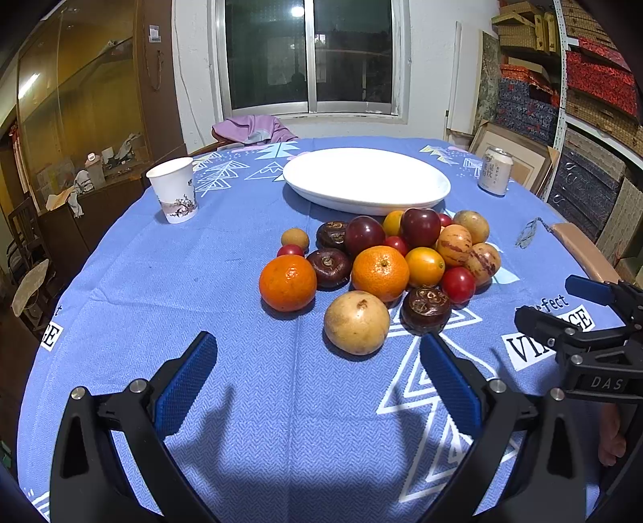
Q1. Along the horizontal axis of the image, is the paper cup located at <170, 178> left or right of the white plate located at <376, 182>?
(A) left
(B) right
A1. A

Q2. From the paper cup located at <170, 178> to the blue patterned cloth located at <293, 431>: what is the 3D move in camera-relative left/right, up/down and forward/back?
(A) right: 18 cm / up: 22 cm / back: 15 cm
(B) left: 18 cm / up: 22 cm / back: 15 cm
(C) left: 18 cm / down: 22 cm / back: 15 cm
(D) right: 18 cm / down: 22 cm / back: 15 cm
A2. D

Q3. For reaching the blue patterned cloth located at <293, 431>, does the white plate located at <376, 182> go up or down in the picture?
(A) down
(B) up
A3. A

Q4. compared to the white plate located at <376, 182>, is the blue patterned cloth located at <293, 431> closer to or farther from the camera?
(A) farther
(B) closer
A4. B

